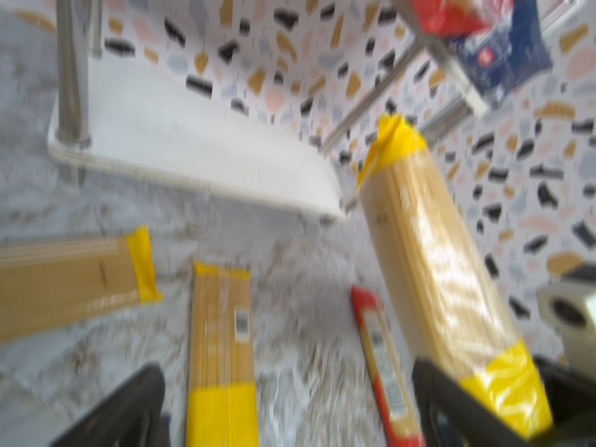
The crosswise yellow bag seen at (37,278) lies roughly 26.9 cm from the fingertips.
